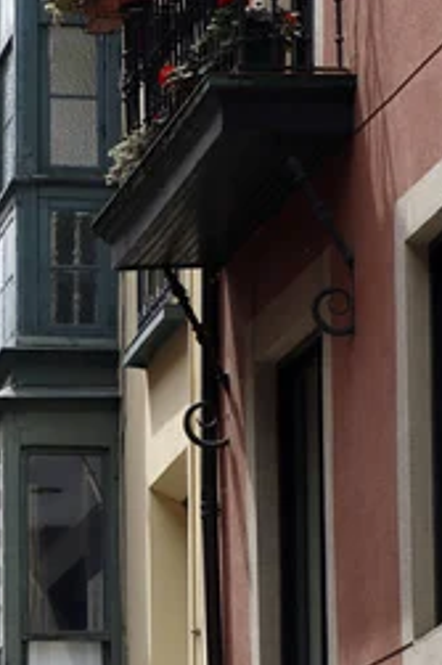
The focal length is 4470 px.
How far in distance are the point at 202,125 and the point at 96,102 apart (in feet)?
18.9

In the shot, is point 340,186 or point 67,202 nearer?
point 340,186

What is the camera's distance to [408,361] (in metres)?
18.3

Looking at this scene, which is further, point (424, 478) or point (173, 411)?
point (173, 411)

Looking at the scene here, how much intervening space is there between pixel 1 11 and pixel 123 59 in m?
3.17

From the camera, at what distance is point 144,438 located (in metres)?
24.5

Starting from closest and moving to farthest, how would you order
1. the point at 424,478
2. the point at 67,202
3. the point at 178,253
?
the point at 424,478 → the point at 178,253 → the point at 67,202

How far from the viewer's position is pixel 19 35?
25.3 meters

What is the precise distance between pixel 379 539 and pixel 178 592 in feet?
18.8

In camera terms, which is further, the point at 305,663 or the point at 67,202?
the point at 67,202

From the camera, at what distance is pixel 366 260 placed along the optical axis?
19.1 meters

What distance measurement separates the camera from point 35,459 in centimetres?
2511

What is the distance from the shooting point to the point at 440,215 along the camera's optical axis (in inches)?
707

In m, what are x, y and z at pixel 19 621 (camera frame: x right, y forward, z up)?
(-1.12, 24.79, -1.60)

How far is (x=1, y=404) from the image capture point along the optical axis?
25135 millimetres

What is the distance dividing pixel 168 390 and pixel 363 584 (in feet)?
16.6

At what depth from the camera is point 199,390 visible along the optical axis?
22517 mm

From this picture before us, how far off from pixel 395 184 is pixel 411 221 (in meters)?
0.34

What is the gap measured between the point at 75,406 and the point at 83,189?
1.23 m

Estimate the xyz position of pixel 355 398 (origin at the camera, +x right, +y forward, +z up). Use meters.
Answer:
(0.58, 19.12, -0.28)

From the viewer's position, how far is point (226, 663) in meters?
21.5

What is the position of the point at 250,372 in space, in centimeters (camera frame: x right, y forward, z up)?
(14, 2112, -19)

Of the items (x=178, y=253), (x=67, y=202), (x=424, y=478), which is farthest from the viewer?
(x=67, y=202)
